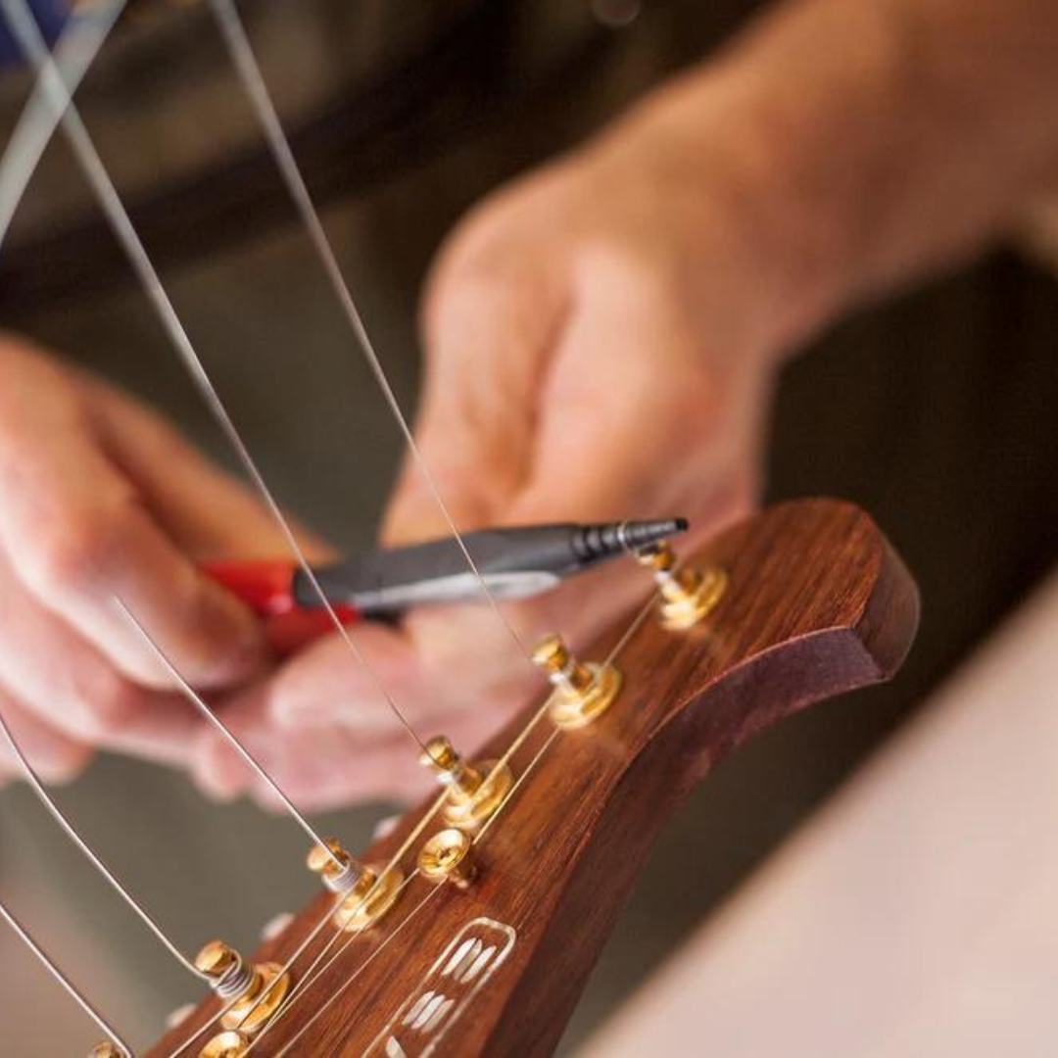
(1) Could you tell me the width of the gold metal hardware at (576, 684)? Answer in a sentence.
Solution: In reality, the gold metal hardware at (576, 684) is 1.3 cm wide.
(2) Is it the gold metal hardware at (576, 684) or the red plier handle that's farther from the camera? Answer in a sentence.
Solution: In this photo, of the gold metal hardware at (576, 684) and the red plier handle, the more distant one is the red plier handle.
